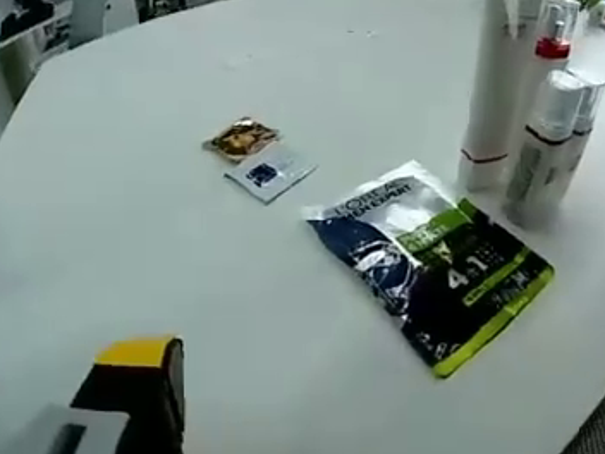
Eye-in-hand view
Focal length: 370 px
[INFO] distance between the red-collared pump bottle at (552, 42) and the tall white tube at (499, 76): 6 centimeters.
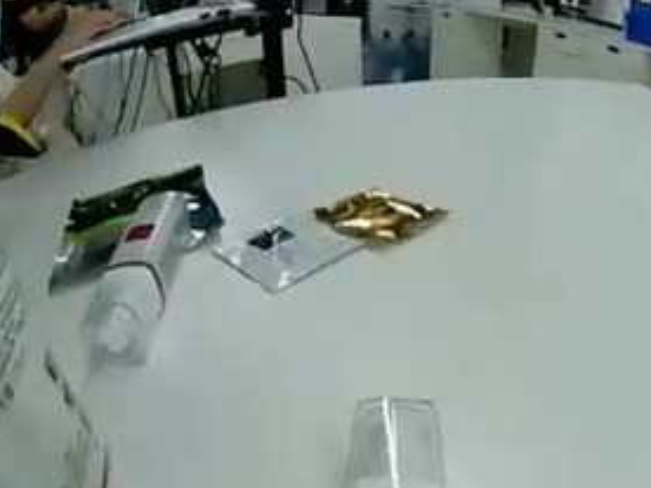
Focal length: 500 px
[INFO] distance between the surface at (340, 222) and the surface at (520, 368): 15 centimeters.
